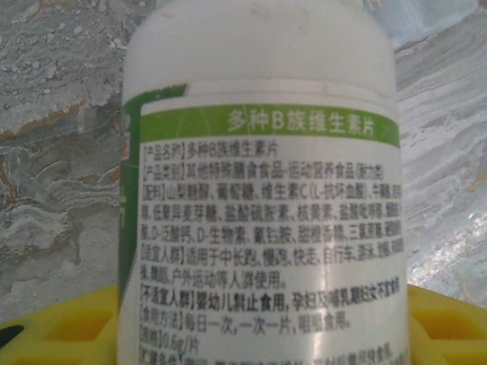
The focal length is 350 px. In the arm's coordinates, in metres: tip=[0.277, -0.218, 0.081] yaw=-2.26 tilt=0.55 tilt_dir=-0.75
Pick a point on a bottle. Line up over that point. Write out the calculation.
Bottle: at (262, 256)
Spot straight below the gripper: (259, 254)
Error right in the image ~ -0.002 m
Error up in the image ~ 0.018 m
Image right, in the arm's axes = (cos(yaw), sin(yaw)) = (cos(-2.26), sin(-2.26)) = (-0.636, -0.772)
Image up, in the arm's axes = (-sin(yaw), cos(yaw)) = (0.772, -0.636)
Move = error right * image right + error up * image up = -0.002 * (-0.636, -0.772) + 0.018 * (0.772, -0.636) = (0.015, -0.010) m
New position = tip + move = (0.277, -0.218) + (0.015, -0.010) = (0.292, -0.228) m
Length of the move = sqrt(0.015**2 + (-0.010)**2) = 0.018 m
Lined up before moving (within 0.02 m)? 0.018 < 0.02, so yes
